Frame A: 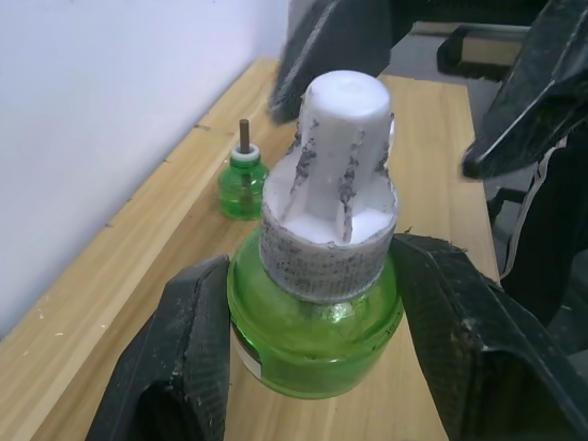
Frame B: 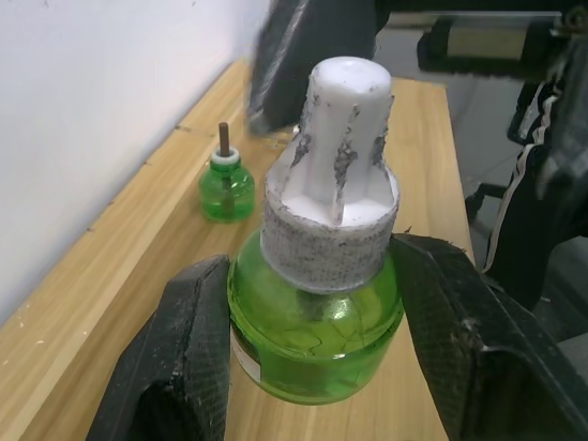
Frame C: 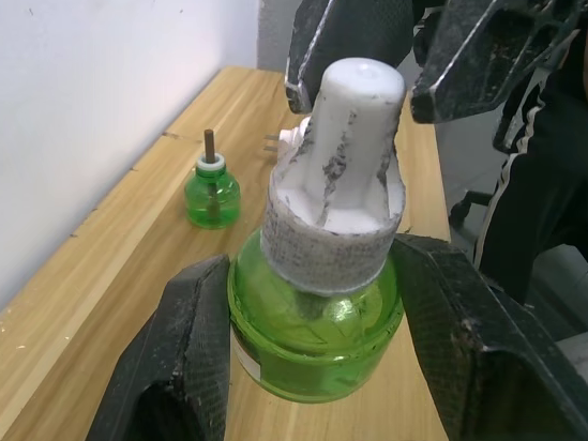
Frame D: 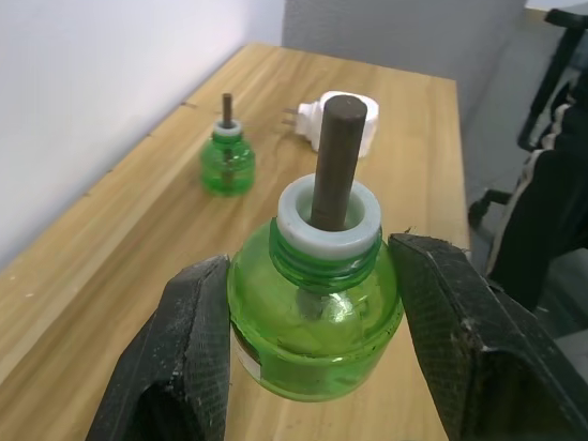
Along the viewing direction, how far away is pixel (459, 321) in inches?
2.6 inches
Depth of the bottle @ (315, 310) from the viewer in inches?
3.5 inches
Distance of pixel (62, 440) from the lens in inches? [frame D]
6.9 inches
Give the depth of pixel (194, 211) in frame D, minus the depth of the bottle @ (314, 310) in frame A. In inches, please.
8.3 inches
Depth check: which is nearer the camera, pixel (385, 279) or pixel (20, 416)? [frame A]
pixel (385, 279)
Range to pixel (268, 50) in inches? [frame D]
22.6 inches
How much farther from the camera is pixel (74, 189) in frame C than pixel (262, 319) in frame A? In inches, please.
9.1 inches
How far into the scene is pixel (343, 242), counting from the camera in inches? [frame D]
3.1 inches
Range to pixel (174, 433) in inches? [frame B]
2.4 inches
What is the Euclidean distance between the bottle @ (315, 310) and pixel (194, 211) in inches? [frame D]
8.7 inches
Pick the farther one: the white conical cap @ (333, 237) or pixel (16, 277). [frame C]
pixel (16, 277)
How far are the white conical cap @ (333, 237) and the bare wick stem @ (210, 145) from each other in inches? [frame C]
9.3 inches
